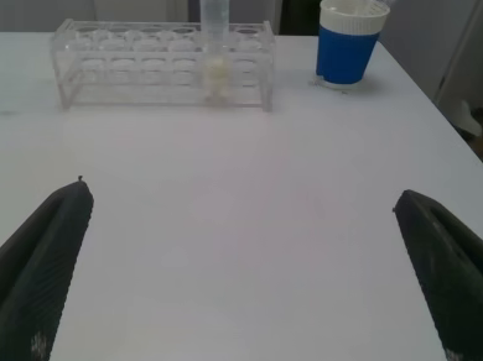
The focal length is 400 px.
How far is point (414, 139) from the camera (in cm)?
41.6
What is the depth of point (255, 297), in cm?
26.9
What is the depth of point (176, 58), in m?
0.438
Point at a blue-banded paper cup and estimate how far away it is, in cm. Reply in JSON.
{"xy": [354, 15], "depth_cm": 43.5}
